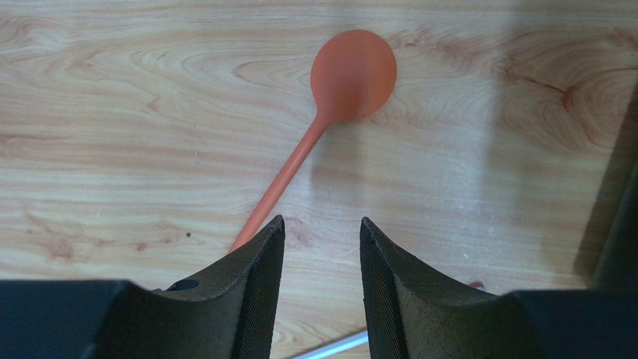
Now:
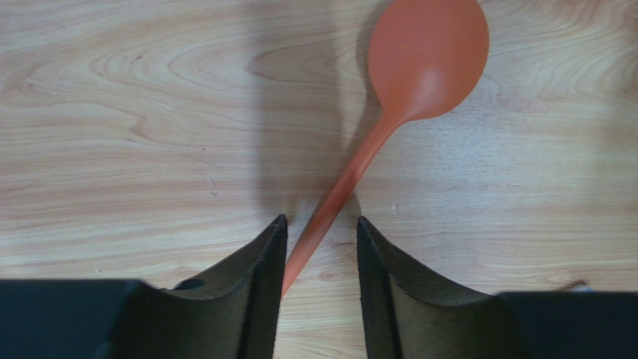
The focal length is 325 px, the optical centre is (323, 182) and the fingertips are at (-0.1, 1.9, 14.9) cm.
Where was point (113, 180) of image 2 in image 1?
[128, 140]
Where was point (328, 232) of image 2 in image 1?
[275, 206]
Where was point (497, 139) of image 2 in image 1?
[406, 147]
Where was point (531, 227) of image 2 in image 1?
[434, 226]
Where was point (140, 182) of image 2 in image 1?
[146, 145]
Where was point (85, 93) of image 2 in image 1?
[123, 75]
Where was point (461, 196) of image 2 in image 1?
[379, 191]
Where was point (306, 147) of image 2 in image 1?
[266, 134]
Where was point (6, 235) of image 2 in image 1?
[41, 174]
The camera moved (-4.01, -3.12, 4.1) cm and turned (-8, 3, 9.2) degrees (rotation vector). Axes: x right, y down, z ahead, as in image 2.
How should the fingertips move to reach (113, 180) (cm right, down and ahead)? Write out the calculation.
Same point in image 1: (128, 140)
Lens distortion: small
Corrected for the turn = (128, 140) rotated by (8, -3, -9.2) degrees = (91, 126)
Parallax in y = 126 - 180 = -54 px
Pixels from centre = 126 - 182 = -56 px
Depth = (focal length * move down - pixels from centre * move ahead) / parallax = (325 * (-3.12) - (-56) * 4.1) / (-54) = (-1014 - (-229.6)) / (-54) = -784.4 / (-54) = 14.5 cm
Right of the camera = (x - centre x) * depth / focal length = (113 - 323) * 14.5 / 325 = -9.4 cm
Down from the camera = (y - centre y) * depth / focal length = (180 - 182) * 14.5 / 325 = -0.1 cm
Offset = (right, down, depth) - fingertips = (-9.4, -0.1, 14.5) - (-0.1, 1.9, 14.9) = (-9.3, -2.0, -0.4) cm
Would closing now pinch that exact spot? no
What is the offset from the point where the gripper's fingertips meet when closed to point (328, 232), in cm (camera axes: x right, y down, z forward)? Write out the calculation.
Same point in image 1: (275, 206)
Lens distortion: small
Corrected for the turn = (275, 206) rotated by (8, -3, -9.2) degrees = (258, 170)
Parallax in x = 258 - 328 = -70 px
Pixels from centre = 258 - 323 = -65 px
Depth = (focal length * move right - pixels from centre * move ahead) / parallax = (325 * (-4.01) - (-65) * 4.1) / (-70) = (-1303.25 - (-266.5)) / (-70) = -1036.75 / (-70) = 14.8 cm
Right of the camera = (x - centre x) * depth / focal length = (328 - 323) * 14.8 / 325 = 0.2 cm
Down from the camera = (y - centre y) * depth / focal length = (232 - 182) * 14.8 / 325 = 2.3 cm
Offset = (right, down, depth) - fingertips = (0.2, 2.3, 14.8) - (-0.1, 1.9, 14.9) = (0.3, 0.4, -0.1) cm
Would closing now pinch that exact spot? yes
